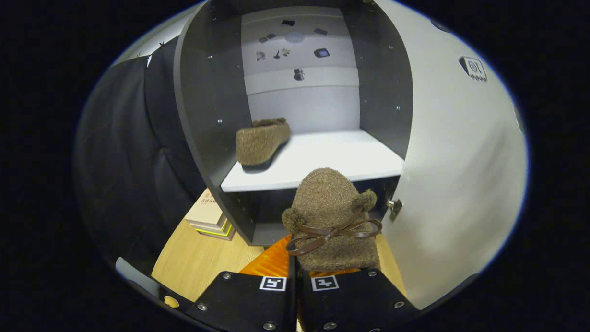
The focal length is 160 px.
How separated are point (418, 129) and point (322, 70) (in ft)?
1.14

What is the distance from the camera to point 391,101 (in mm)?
256

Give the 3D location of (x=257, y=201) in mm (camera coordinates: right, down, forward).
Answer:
(-114, 123, 460)

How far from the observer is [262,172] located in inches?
11.57

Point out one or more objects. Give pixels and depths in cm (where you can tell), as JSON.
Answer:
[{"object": "brown fuzzy slipper", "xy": [329, 217]}, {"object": "shoe cabinet", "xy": [206, 111], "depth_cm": 23.3}, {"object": "metal hinge", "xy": [395, 206], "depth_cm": 28.0}, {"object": "matching slipper", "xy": [262, 141], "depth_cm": 28.0}, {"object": "wooden table", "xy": [197, 260], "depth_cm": 37.3}, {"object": "white shelf", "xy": [322, 159], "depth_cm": 31.5}]

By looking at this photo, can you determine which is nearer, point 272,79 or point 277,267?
point 277,267

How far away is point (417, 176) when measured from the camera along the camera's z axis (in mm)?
206

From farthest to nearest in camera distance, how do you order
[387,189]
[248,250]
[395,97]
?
[248,250]
[387,189]
[395,97]

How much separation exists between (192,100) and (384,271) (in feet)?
2.06

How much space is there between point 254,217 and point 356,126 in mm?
454

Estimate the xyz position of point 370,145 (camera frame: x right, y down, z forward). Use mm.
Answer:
(182, -58, 347)

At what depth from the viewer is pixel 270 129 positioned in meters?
0.30

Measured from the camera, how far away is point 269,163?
31.4cm

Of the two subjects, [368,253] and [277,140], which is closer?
[368,253]

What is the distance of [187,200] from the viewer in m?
0.95

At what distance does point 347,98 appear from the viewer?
430 millimetres

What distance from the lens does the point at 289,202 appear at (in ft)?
1.56

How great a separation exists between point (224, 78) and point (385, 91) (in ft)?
1.18
